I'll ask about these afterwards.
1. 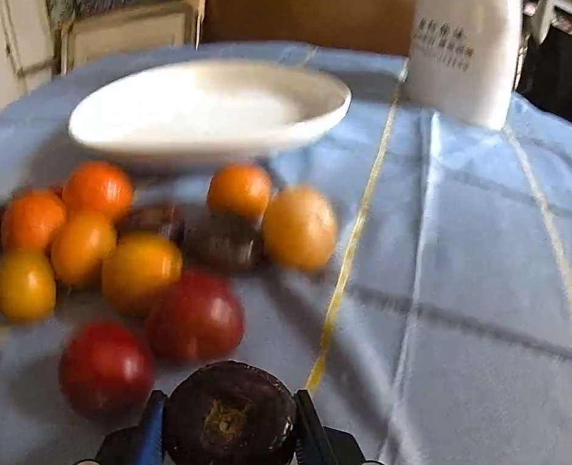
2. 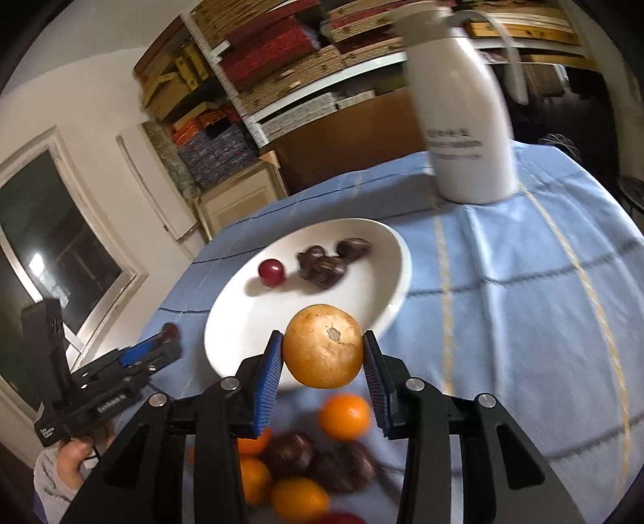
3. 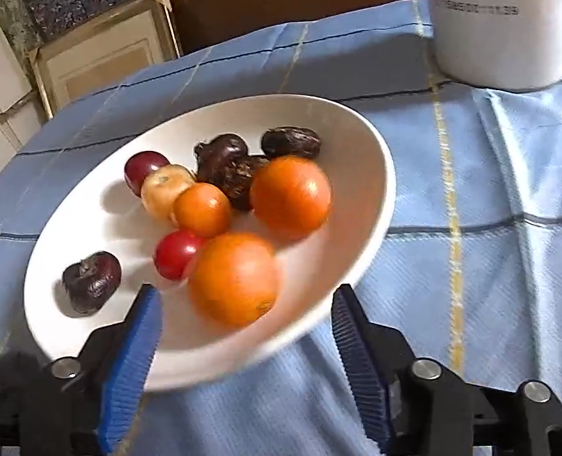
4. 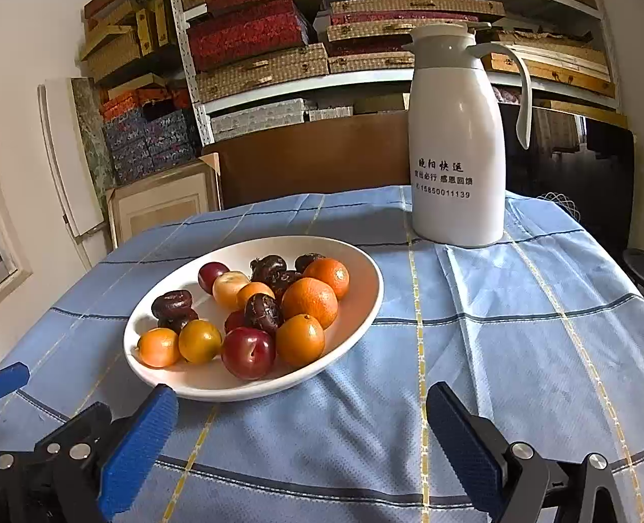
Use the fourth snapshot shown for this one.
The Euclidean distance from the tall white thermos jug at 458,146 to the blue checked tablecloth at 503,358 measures 24.9 cm.
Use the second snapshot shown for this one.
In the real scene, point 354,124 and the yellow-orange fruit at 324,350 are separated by 111.7 cm, point to point.
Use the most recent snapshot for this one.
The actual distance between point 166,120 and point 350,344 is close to 145.6 cm.
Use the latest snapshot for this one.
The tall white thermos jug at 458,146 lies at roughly 33.5 cm from the camera.
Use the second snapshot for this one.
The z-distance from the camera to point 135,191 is 107.7 cm.
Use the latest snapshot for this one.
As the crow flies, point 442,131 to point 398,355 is 27.2 cm.
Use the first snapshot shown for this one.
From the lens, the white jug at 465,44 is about 35.1 cm away.
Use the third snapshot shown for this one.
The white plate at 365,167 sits 23.2 cm from the camera.
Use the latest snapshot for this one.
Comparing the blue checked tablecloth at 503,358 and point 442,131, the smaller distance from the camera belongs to the blue checked tablecloth at 503,358.
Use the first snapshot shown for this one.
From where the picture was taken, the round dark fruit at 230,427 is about 9.3 cm away.
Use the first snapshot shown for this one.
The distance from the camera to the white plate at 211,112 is 36.8 cm.
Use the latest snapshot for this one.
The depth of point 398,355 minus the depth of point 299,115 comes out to -91.5 cm.
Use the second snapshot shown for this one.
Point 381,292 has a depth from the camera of 23.9 cm.
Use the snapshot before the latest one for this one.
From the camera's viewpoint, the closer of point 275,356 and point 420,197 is point 275,356.
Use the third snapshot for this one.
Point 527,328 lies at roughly 15.6 cm from the camera.
